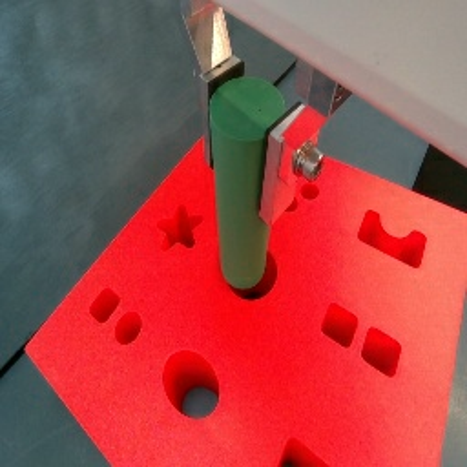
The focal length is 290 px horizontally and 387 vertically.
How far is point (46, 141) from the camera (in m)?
0.26
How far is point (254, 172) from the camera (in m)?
0.12
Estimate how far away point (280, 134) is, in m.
0.11
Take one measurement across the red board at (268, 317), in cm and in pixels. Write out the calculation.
Physical size: about 24.9 cm
Opposite edges: (71, 293), (455, 341)
Size in the image = sqrt((455 - 71)^2 + (341 - 293)^2) = 387 px
